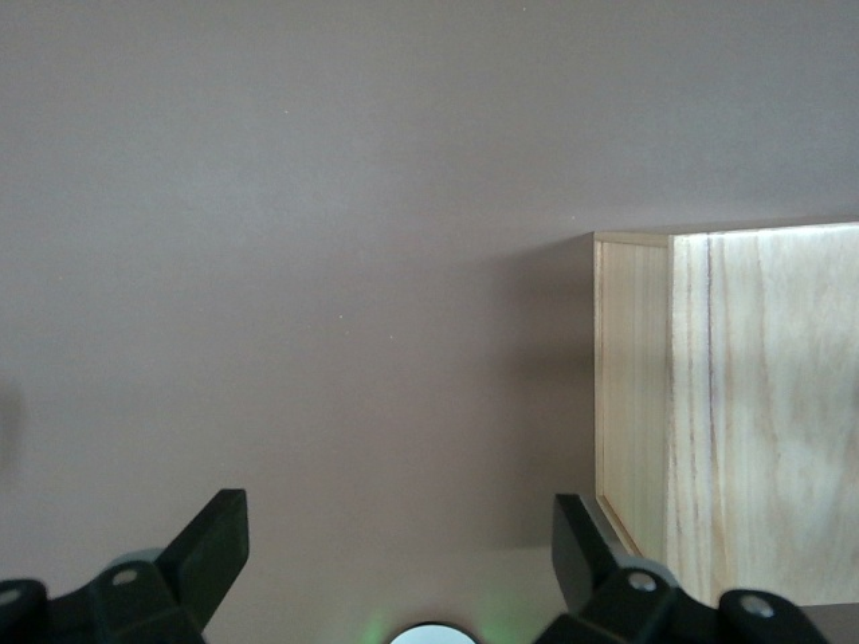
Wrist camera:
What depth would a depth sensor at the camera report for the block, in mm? 422 mm
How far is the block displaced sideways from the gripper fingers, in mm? right 251 mm
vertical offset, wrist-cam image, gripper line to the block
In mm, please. up 39 mm
